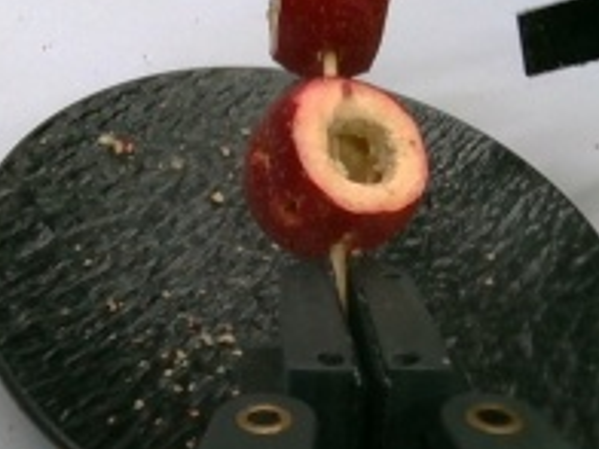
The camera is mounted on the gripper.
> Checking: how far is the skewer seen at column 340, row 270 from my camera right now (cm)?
10.2 cm.
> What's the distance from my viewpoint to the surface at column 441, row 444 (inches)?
2.7 in.
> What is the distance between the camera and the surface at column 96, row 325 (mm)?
178 mm.
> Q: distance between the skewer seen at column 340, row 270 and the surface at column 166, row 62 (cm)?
24.6 cm.
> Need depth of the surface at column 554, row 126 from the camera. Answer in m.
0.351 m.
